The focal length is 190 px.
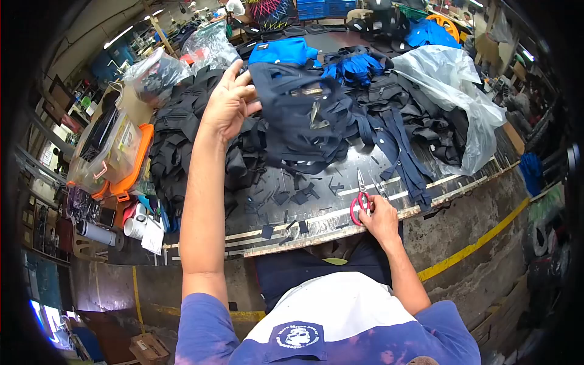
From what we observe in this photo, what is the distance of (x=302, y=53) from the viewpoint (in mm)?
641

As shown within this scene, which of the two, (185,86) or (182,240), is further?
(185,86)

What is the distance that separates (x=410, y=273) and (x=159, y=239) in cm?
84.5

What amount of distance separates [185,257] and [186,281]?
4.8 centimetres

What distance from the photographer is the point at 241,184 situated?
587 mm

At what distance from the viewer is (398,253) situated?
39.3cm

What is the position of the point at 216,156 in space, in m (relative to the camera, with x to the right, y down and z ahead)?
(-0.128, -0.055, 0.280)

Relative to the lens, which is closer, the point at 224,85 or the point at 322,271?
the point at 224,85

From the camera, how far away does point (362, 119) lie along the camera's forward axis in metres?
0.590

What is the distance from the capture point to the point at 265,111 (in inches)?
13.05

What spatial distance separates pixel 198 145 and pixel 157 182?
1.542 feet

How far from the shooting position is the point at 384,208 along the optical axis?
44.5 centimetres

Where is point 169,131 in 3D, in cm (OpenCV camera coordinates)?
(-41.2, -19.3, 48.8)

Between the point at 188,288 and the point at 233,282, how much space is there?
1.085 m

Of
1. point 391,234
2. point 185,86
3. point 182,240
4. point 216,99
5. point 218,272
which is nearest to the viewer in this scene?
point 216,99

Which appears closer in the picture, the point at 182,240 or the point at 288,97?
the point at 182,240

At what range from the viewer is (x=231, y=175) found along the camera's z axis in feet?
1.827

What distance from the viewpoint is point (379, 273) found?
0.516m

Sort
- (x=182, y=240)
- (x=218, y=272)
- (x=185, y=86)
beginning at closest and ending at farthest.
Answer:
1. (x=182, y=240)
2. (x=218, y=272)
3. (x=185, y=86)

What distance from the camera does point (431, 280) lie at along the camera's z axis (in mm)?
945

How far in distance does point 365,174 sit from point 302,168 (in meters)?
0.232

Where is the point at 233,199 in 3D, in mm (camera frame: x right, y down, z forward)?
(-201, 29, 587)

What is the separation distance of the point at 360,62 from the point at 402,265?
79.9cm
